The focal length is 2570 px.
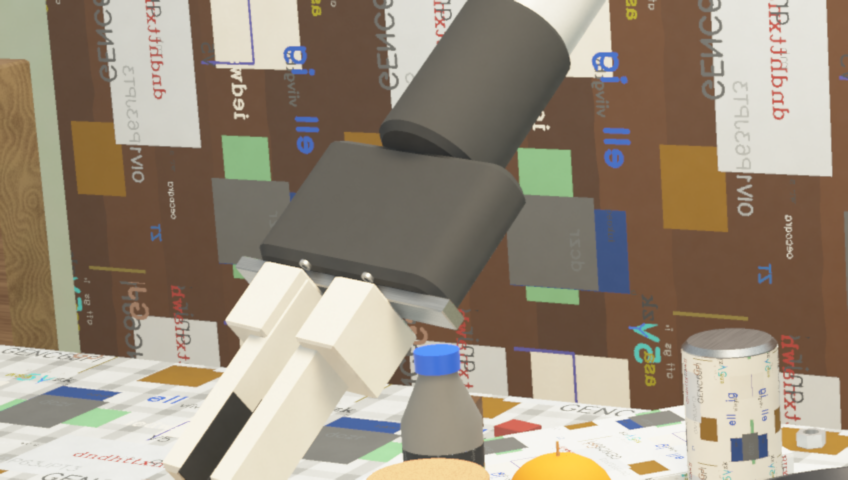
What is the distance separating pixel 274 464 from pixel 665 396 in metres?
1.441

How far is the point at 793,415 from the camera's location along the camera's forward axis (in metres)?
2.274

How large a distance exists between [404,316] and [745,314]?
4.478 feet

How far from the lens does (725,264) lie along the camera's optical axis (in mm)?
2277

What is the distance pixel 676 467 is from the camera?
184.5 cm

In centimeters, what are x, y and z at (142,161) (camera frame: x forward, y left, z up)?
(260.1, 28.4, 7.9)

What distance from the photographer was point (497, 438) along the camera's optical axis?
1.945 metres

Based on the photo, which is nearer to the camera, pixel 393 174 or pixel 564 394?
pixel 393 174

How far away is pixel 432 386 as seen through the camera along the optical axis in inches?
65.31

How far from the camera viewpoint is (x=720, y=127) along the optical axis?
7.383ft

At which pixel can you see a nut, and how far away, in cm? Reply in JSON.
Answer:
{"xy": [811, 438], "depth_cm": 192.5}

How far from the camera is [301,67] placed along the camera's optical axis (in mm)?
2472

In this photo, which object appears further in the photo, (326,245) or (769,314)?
(769,314)

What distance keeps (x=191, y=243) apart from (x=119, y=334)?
14.6 centimetres

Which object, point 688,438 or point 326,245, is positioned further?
point 688,438

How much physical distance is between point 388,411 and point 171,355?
1.905 feet

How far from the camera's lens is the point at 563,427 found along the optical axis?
196.2 cm

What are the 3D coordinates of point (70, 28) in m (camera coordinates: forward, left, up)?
(2.612, 0.359, 0.215)
